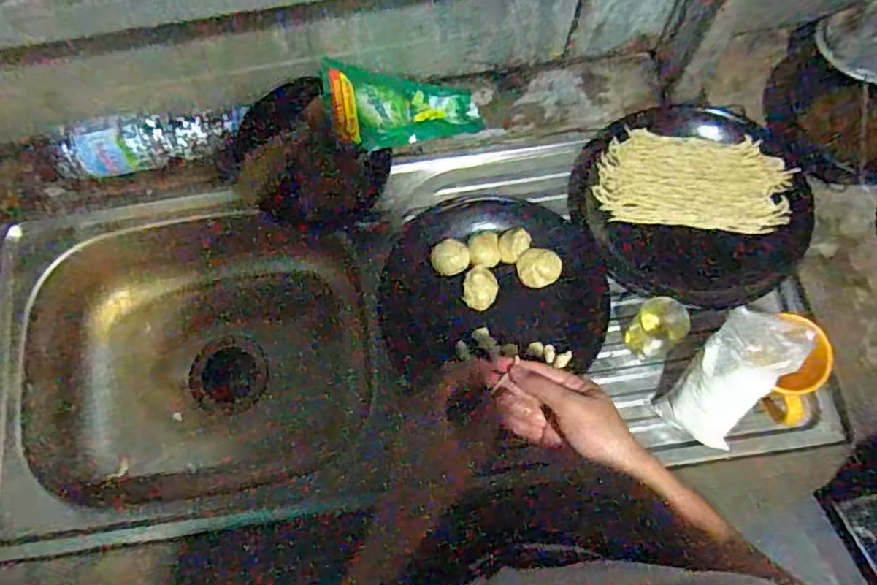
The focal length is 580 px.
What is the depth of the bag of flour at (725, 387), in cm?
57.3
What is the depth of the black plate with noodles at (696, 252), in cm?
67.8
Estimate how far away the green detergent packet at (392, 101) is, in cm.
69.3
